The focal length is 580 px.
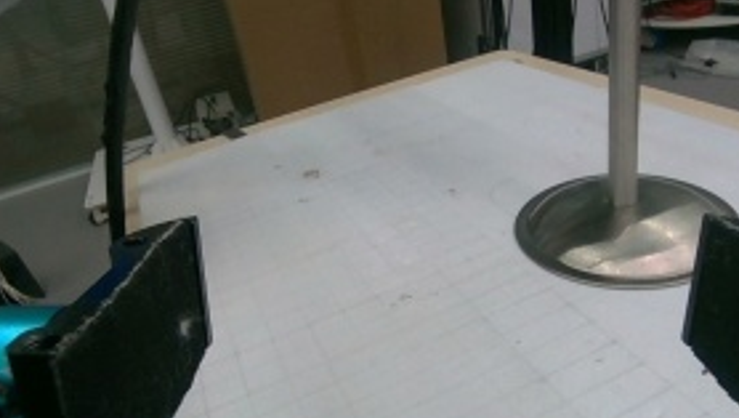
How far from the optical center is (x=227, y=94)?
2.985 meters

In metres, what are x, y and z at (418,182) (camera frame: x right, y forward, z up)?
(0.045, 0.523, 0.024)

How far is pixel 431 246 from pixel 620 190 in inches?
5.41

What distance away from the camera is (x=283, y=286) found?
41.8 cm

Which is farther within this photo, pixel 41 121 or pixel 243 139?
pixel 41 121

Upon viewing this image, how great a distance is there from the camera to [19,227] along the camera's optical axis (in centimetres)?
262.3

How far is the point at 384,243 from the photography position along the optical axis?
442 millimetres

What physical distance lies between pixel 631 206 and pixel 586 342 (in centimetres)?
13.1

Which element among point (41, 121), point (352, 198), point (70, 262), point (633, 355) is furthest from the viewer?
point (41, 121)

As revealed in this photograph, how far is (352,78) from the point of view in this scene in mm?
2257

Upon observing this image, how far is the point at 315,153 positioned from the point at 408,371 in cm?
36.3

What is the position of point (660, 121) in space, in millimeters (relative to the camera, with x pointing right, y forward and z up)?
(276, 541, 83)

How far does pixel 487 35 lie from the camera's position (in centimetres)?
247.5

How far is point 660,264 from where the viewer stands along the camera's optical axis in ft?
1.138

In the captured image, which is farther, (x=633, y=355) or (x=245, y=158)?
(x=245, y=158)

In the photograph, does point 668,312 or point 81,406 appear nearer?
point 81,406

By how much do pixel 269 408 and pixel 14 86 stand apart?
303.4 centimetres

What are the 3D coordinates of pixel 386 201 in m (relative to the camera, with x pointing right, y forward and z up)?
(0.015, 0.503, 0.007)

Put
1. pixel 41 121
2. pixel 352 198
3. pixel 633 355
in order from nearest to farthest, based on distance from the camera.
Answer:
1. pixel 633 355
2. pixel 352 198
3. pixel 41 121

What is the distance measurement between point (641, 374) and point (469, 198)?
222 mm

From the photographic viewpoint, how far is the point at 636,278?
0.343 metres

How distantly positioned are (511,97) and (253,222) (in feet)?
1.113

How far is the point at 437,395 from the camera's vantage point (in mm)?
299
